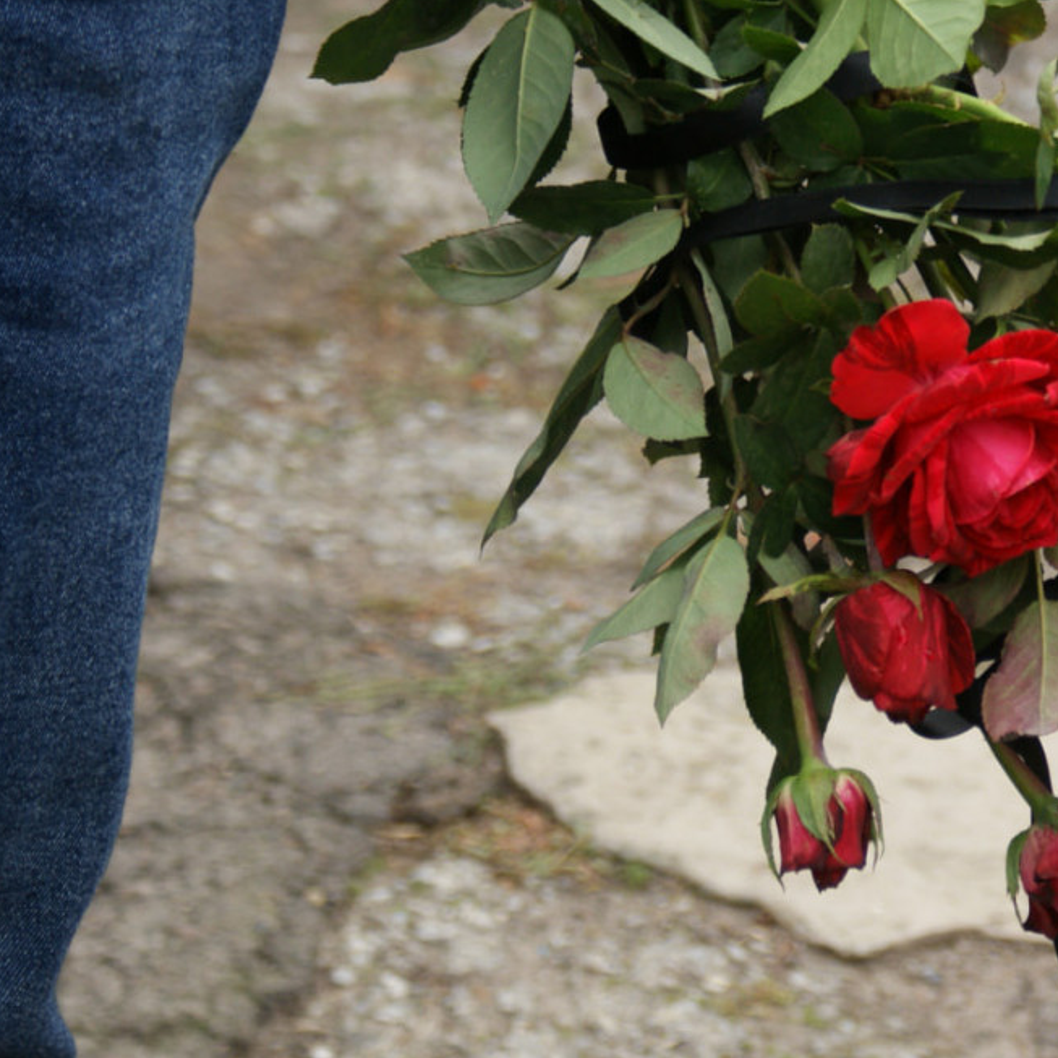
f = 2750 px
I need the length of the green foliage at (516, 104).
6.3 centimetres
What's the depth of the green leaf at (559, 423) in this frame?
89.1 centimetres
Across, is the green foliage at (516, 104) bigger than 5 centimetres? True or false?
false
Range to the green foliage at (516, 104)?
82.8 centimetres
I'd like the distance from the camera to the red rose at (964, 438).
76.5 centimetres
